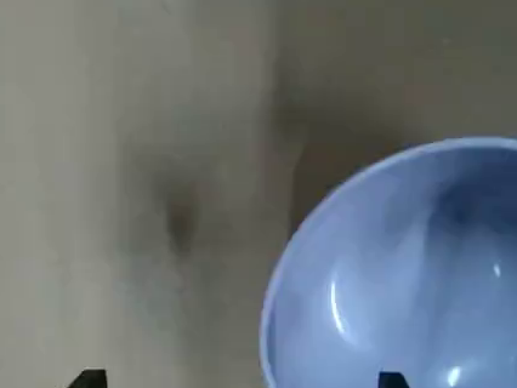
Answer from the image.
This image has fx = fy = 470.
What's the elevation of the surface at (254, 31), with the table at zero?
0.0 cm

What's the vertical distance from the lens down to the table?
19.8 cm

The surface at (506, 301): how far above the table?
1.6 cm

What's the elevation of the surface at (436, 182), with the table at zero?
1.7 cm

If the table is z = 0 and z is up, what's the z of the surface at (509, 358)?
2.4 cm

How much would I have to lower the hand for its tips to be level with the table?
6.1 cm

